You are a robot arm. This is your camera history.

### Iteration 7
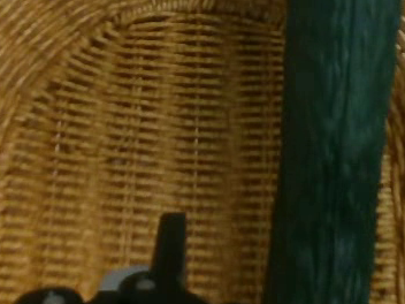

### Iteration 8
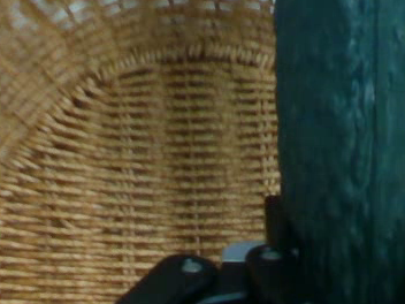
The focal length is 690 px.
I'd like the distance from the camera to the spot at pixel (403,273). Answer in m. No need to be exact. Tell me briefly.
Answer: Around 0.15 metres.
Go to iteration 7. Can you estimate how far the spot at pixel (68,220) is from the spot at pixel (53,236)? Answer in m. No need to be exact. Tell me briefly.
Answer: Approximately 0.01 metres.
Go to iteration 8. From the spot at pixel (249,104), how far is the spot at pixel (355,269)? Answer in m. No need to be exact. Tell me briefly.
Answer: Roughly 0.15 metres in a straight line.
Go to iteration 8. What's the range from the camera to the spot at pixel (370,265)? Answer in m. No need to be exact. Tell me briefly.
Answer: Maybe 0.14 metres.
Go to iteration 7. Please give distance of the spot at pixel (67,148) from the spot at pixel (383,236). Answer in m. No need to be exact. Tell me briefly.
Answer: They're about 0.14 metres apart.
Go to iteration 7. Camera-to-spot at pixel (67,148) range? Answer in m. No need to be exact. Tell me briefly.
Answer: Estimated at 0.31 metres.
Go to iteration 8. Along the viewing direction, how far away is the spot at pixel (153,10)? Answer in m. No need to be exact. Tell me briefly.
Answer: The depth is 0.29 metres.
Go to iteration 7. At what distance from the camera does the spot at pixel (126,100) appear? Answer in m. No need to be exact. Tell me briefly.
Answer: I'd say 0.31 metres.
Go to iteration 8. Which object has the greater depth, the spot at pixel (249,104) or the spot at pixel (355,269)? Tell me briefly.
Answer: The spot at pixel (249,104), by depth.
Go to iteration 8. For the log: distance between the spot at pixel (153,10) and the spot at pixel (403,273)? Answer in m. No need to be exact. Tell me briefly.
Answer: About 0.17 metres.
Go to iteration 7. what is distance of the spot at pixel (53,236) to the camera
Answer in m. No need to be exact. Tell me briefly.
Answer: That's 0.29 metres.
